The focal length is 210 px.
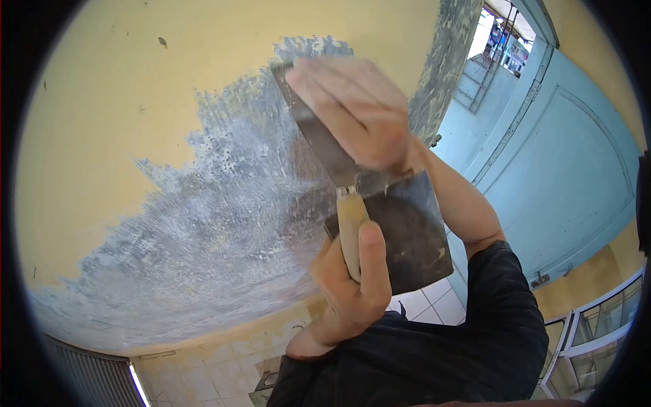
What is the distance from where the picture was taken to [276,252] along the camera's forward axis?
0.424 m

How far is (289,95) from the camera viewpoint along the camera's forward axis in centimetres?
15.0

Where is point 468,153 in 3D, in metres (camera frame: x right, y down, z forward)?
(0.905, -0.339, 1.162)

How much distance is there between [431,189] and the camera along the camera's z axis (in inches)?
7.54

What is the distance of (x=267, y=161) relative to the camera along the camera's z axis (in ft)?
0.753

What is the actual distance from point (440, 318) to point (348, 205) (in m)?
1.763

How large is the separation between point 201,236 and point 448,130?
1534 mm

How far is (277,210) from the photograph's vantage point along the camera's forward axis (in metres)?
0.315

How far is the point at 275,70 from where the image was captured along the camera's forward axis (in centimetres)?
14.4

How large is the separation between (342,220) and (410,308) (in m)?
1.637

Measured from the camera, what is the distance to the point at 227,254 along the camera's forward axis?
337mm

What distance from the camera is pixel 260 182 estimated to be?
0.819 feet

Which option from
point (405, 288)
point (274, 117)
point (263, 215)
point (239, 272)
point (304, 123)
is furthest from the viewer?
point (239, 272)

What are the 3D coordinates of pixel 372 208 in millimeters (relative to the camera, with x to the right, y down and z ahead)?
(37, 5, 198)

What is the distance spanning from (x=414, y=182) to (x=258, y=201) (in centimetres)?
20.1

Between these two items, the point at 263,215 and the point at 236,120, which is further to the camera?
the point at 263,215

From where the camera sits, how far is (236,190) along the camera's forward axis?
0.779 feet

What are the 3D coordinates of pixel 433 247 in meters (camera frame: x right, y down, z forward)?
(0.110, 0.049, 0.209)

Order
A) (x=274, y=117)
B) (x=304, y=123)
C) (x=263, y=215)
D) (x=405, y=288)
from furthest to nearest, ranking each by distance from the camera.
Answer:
(x=263, y=215), (x=405, y=288), (x=274, y=117), (x=304, y=123)

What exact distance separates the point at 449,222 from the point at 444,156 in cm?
130.6

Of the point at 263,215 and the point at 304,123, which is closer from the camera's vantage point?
the point at 304,123

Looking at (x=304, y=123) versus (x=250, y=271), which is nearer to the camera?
(x=304, y=123)

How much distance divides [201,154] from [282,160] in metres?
0.098
